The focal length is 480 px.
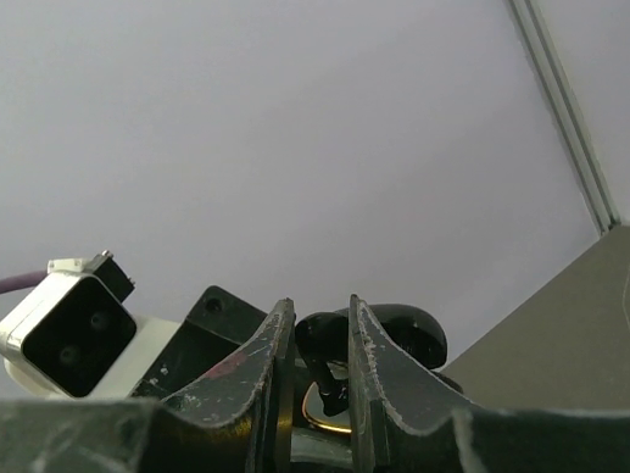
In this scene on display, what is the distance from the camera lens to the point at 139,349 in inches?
8.74

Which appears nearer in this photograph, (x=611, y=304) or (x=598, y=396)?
(x=598, y=396)

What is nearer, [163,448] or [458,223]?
[163,448]

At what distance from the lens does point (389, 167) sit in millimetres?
691

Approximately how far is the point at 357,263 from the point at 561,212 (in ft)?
1.257

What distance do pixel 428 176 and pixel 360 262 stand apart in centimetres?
16.6

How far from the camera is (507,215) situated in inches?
30.09

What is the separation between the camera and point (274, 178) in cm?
64.3

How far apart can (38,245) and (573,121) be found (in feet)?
2.601

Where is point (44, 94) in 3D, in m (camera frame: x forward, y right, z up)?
(0.549, -0.304, 0.159)

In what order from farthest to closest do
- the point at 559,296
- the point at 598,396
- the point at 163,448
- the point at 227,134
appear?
the point at 559,296
the point at 227,134
the point at 598,396
the point at 163,448

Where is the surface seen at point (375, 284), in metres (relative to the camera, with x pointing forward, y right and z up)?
(0.708, 0.091, -0.072)

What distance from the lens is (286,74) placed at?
2.068 ft

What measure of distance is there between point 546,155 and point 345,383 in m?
0.740

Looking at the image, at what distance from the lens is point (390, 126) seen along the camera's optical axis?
0.684 meters

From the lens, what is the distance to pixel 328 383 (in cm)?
16.1

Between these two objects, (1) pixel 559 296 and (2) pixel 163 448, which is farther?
(1) pixel 559 296

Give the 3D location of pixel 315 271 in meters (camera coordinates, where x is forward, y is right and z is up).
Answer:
(0.678, 0.001, -0.049)

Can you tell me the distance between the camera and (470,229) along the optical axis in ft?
2.449

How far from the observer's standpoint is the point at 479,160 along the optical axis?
736 millimetres

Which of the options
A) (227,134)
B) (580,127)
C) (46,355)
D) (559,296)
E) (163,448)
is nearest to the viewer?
(163,448)

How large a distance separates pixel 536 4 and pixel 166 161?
1.926ft

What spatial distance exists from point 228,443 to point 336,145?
63.6 centimetres
